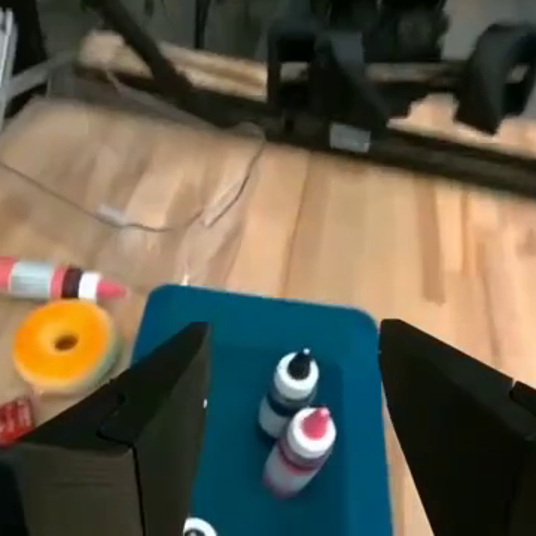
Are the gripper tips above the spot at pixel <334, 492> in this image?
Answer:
yes
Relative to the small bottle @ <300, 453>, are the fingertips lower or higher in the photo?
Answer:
higher
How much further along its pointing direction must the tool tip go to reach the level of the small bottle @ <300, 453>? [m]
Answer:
0.139 m
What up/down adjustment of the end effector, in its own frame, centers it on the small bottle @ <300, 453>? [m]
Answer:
down 0.156 m
